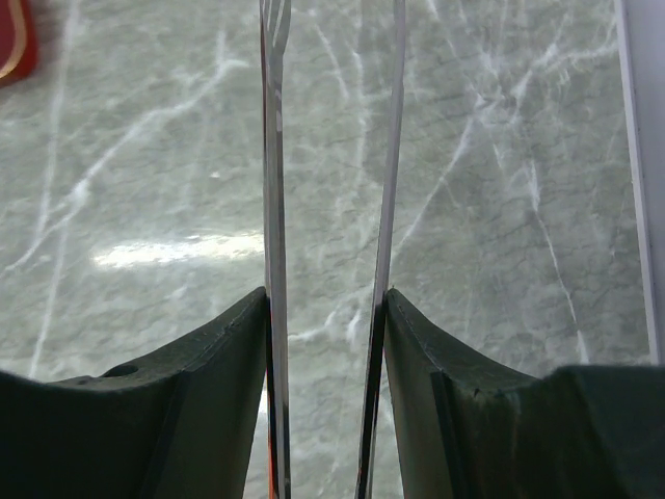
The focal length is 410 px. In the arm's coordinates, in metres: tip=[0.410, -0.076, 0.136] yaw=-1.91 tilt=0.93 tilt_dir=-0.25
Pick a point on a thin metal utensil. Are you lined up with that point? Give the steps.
Thin metal utensil: pixel (273, 192)
Going straight down, the gripper lands at: (357, 285)
Offset right in the image ≈ -0.055 m
Offset up in the image ≈ 0.061 m
Image right, in the arm's axes = (cos(yaw), sin(yaw)) = (cos(-1.91), sin(-1.91)) = (-0.333, -0.943)
Image up, in the arm's axes = (-sin(yaw), cos(yaw)) = (0.943, -0.333)
Move = offset right * image right + offset up * image up = -0.055 * (-0.333, -0.943) + 0.061 * (0.943, -0.333) = (0.076, 0.032) m
Target = tip + move = (0.410, -0.076) + (0.076, 0.032) = (0.486, -0.044) m
Length of the move = sqrt(0.076^2 + 0.032^2) = 0.082 m
Lined up (within 0.02 m)? 0.082 >= 0.02, so no
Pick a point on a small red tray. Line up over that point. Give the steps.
Small red tray: pixel (17, 26)
Going straight down, the gripper lands at: (357, 285)
Offset right in the image ≈ -0.228 m
Offset up in the image ≈ 0.175 m
Image right, in the arm's axes = (cos(yaw), sin(yaw)) = (cos(-1.91), sin(-1.91)) = (-0.333, -0.943)
Image up, in the arm's axes = (-sin(yaw), cos(yaw)) = (0.943, -0.333)
Move = offset right * image right + offset up * image up = -0.228 * (-0.333, -0.943) + 0.175 * (0.943, -0.333) = (0.241, 0.157) m
Target = tip + move = (0.410, -0.076) + (0.241, 0.157) = (0.651, 0.081) m
Length of the move = sqrt(0.241^2 + 0.157^2) = 0.288 m
Lined up already (within 0.02 m)? 0.288 >= 0.02, so no
